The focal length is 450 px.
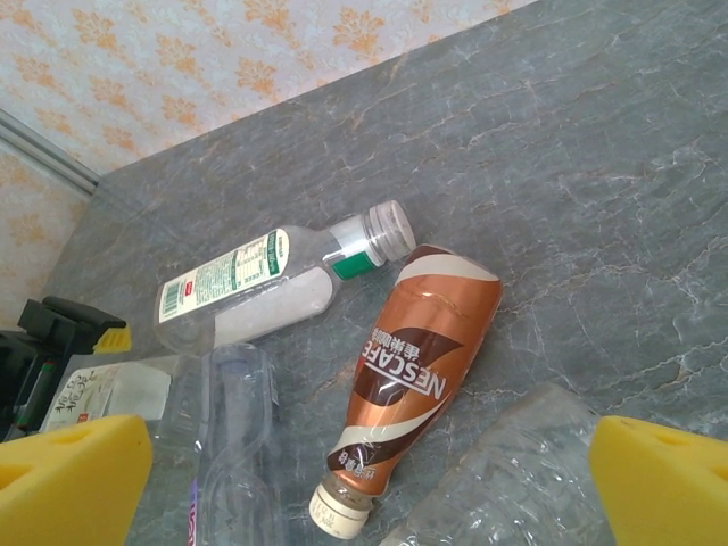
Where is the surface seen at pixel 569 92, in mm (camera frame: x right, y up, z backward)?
(151, 133, -331)

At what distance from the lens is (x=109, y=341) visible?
1.053 feet

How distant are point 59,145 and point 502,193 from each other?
2.378ft

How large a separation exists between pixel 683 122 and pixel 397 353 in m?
0.231

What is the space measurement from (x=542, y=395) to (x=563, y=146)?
0.195 meters

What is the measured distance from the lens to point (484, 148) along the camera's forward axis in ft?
1.135

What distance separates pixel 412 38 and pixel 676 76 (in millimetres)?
254

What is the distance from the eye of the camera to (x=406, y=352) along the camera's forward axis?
0.752 feet

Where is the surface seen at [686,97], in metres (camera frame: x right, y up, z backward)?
(0.204, 0.110, -0.282)

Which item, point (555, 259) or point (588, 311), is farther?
point (555, 259)

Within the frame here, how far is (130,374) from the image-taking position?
360 mm

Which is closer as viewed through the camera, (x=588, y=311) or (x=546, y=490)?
(x=546, y=490)

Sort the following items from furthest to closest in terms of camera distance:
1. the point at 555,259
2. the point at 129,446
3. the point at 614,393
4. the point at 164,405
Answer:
the point at 164,405
the point at 555,259
the point at 614,393
the point at 129,446

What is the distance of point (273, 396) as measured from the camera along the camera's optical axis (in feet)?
1.006

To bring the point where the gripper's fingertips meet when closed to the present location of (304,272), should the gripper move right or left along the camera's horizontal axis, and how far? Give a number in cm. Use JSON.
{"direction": "left", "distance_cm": 4.5}

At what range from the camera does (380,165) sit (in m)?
0.397

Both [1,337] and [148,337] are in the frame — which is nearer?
[1,337]

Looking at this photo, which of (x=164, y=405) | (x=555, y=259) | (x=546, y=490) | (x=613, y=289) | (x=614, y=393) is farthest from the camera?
(x=164, y=405)

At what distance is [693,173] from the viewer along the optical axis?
257mm

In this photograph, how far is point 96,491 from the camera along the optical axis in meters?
0.077

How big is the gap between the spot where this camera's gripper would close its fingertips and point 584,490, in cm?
11.6

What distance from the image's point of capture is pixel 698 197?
249 millimetres

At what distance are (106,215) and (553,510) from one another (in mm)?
682

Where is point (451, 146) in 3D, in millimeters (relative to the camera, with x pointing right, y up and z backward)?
(68, 101, -365)

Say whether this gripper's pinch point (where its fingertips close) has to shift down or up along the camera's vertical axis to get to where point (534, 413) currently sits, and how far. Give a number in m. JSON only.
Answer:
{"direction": "down", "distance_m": 0.026}

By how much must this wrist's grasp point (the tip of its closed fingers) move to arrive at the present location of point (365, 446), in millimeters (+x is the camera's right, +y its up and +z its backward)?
(-2, -58, -141)

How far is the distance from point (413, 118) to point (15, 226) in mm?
652
